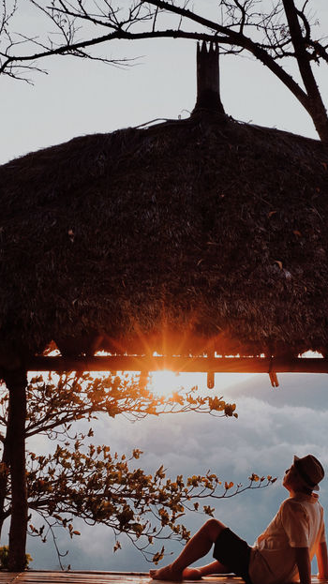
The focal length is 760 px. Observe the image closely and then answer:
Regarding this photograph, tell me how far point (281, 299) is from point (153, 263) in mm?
848

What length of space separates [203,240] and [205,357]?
0.79 metres

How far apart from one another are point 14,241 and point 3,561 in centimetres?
424

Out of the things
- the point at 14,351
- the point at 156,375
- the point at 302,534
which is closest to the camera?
the point at 302,534

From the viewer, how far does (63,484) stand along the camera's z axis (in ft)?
25.1

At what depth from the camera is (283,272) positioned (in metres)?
4.82

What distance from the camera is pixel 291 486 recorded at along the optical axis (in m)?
4.56

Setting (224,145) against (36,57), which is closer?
(224,145)

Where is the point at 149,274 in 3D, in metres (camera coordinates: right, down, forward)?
(-0.09, -0.11, 4.76)

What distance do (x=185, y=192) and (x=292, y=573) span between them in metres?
2.76

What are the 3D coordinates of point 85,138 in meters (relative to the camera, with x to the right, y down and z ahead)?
(-0.66, -1.28, 6.58)

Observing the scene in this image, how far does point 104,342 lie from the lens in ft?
17.5

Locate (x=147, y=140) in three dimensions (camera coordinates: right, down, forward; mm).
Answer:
(-129, -1205, 6239)

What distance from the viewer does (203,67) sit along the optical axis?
6.78 meters

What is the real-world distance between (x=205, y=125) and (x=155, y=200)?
134cm

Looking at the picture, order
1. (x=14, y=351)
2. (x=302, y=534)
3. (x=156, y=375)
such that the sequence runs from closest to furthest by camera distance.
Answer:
(x=302, y=534) < (x=14, y=351) < (x=156, y=375)

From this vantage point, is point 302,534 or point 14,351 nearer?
point 302,534

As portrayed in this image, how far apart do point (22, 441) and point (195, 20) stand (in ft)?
16.8

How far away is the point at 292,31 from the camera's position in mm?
8868

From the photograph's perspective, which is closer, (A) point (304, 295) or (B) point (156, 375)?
(A) point (304, 295)

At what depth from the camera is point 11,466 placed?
19.1ft

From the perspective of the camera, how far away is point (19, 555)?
5.87m

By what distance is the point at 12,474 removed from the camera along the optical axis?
19.2ft
